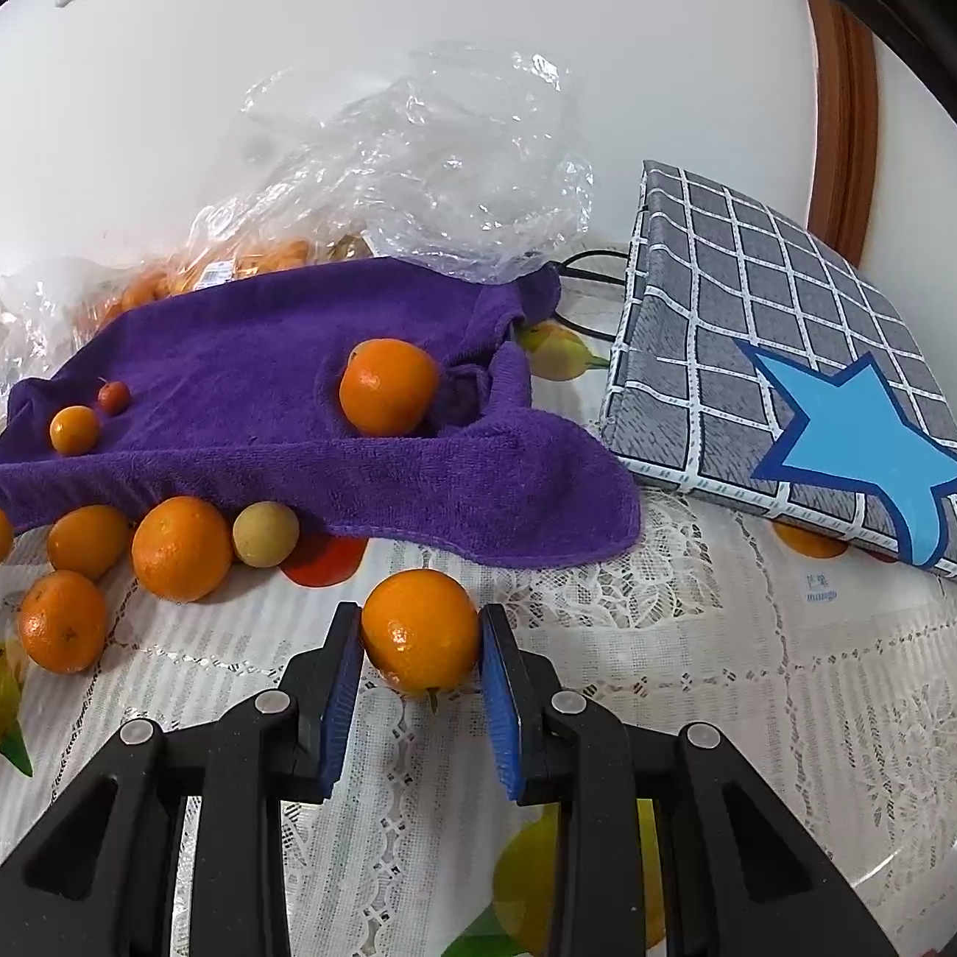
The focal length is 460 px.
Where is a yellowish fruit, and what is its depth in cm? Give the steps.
Position in the image: (266, 529)
Opposite edges: (265, 501), (265, 567)
Apparent size = 567 - 501 = 66 px
Physical size ≈ 2.3 cm
Depth = focal length × physical size / apparent size = 460 × 2.3 / 66 = 16.0 cm
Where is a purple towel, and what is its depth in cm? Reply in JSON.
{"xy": [233, 420], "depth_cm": 22.0}
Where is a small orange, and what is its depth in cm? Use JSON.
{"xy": [389, 380], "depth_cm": 16.8}
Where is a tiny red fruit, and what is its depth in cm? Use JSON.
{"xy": [115, 393], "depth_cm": 24.5}
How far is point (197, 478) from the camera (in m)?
0.155
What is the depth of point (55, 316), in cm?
33.7
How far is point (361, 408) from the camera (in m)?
0.175
